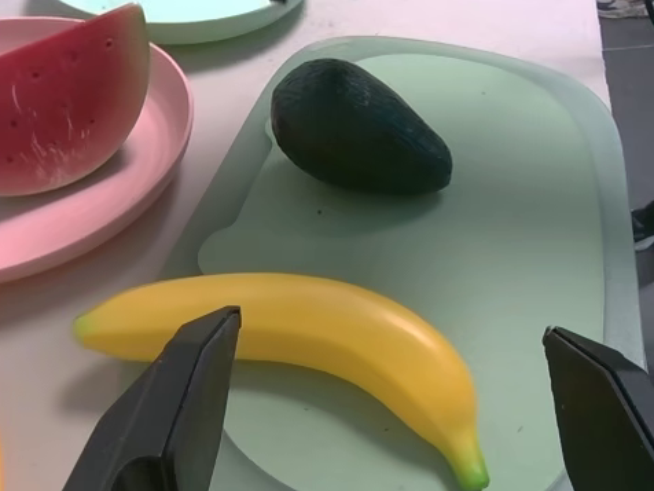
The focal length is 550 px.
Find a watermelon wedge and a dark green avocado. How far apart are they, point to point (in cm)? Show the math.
Watermelon wedge: at (22, 123), depth ≈ 23.9 cm
Dark green avocado: at (340, 123), depth ≈ 25.2 cm
Difference in the image plane ≈ 14.0 cm
Depth difference = 25.2 - 23.9 = 1.3 cm
Total distance = √(difference in the image plane² + depth difference²) = √(14.0² + 1.3²) = 14.1 cm
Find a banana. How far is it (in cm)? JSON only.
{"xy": [334, 326], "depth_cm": 19.8}
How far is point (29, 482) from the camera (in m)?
0.193
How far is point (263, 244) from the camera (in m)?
0.262
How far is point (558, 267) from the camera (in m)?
0.261
